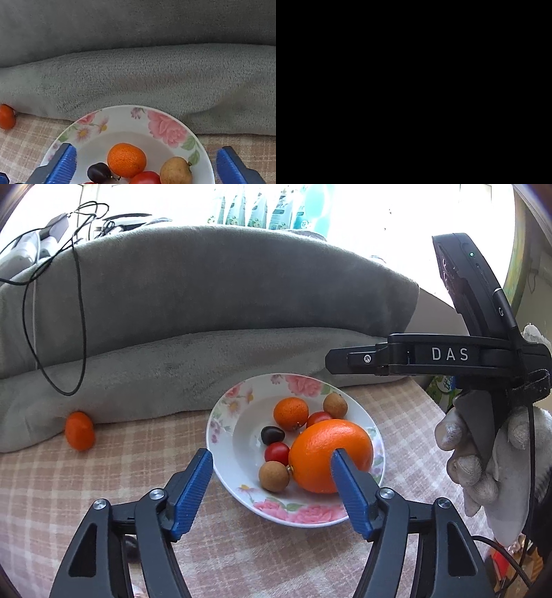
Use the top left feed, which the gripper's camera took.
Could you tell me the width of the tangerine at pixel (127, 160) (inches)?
1.4 in
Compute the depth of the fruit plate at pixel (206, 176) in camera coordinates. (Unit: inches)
6.1 in
